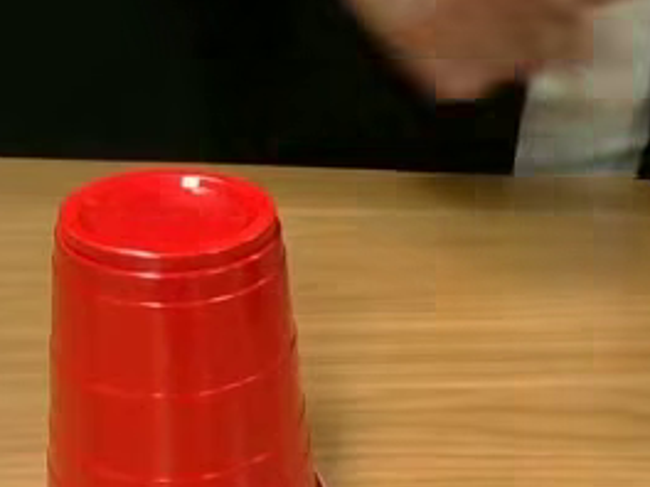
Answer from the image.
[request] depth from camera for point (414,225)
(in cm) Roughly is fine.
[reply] Roughly 55 cm from the viewpoint.
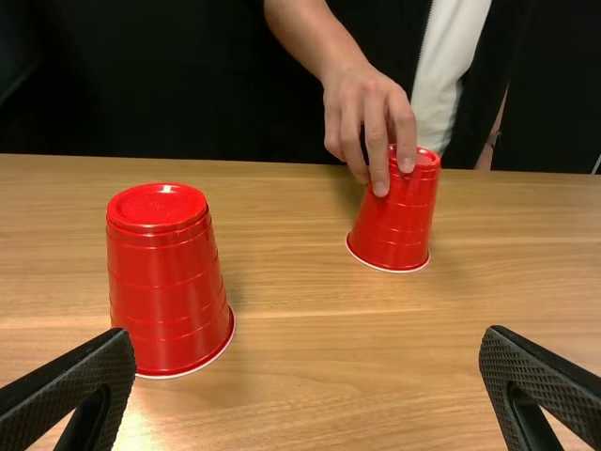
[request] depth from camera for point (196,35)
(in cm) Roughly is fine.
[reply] Roughly 62 cm from the viewpoint.
